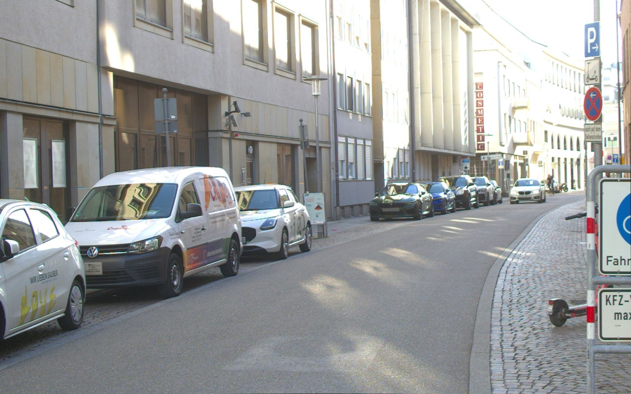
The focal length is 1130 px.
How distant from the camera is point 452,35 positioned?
68500 mm

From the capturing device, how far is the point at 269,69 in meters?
33.7

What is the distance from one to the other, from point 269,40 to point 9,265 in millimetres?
24788

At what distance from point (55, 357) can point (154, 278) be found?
4.59 meters

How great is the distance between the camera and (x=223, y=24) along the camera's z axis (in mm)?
29425

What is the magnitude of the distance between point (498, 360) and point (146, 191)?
1006 cm

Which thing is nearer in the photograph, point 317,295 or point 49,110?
point 317,295

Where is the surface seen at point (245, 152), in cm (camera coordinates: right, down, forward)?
(-189, -113, 3132)

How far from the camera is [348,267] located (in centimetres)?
1907

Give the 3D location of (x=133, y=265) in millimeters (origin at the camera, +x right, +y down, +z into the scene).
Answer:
(-2345, 932, 14673)

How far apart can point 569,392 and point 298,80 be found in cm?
2907

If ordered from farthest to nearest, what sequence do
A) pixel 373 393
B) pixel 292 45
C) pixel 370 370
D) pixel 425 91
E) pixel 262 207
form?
pixel 425 91
pixel 292 45
pixel 262 207
pixel 370 370
pixel 373 393

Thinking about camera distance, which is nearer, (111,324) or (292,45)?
(111,324)

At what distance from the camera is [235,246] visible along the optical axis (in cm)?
1785

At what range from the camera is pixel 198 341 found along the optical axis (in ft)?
36.1

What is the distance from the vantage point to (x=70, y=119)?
68.1ft

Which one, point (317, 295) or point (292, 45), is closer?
point (317, 295)

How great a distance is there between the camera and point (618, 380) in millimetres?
8659

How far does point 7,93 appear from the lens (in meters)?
18.0

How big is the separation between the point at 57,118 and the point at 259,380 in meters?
12.6

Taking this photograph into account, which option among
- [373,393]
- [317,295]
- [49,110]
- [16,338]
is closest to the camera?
[373,393]

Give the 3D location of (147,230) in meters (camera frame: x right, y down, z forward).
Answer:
(-2.23, 0.50, 15.12)

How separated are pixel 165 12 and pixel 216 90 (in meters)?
3.91
